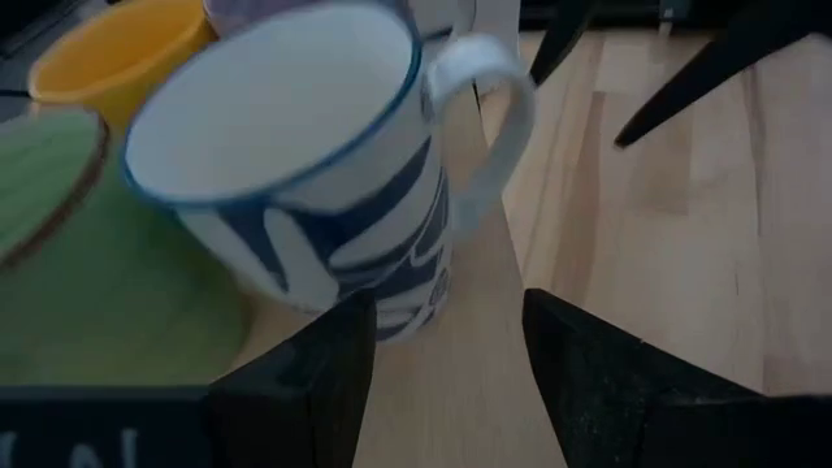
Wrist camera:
A tight bounding box around the green mug at column 122, row 300 must grow to also include the handle at column 475, row 57. Which side edge has to be pushed outward, the right or left one? right
To make the handle at column 475, row 57 bump the green mug at column 122, row 300 by a sideways shove, should the shove go rightward or leftward, as the camera sees it? leftward
